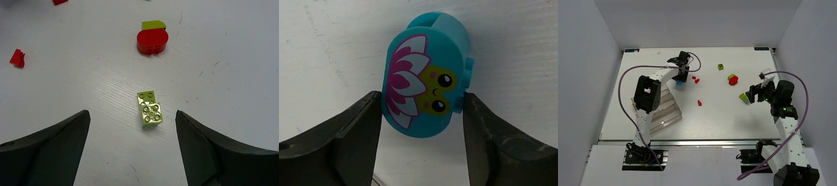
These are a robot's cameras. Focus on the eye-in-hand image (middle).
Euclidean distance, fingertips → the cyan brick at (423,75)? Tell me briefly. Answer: 2.1 cm in a straight line.
